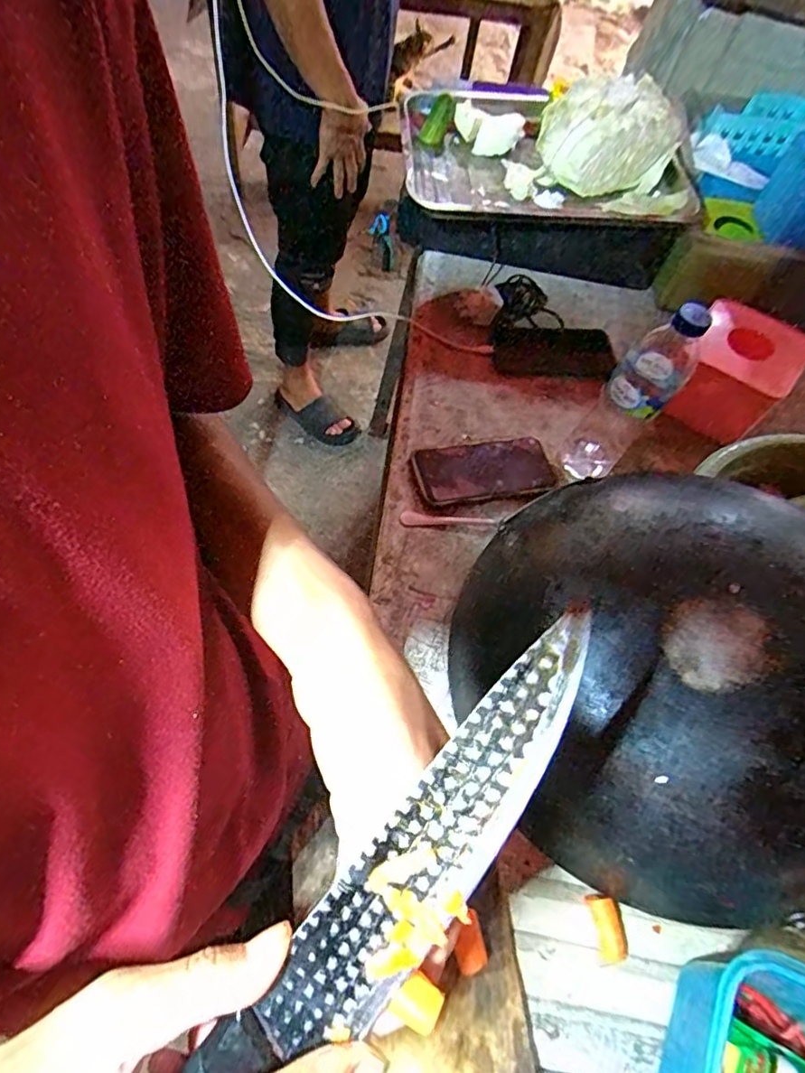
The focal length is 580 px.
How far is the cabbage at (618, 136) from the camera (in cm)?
76.8
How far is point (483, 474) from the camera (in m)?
0.671
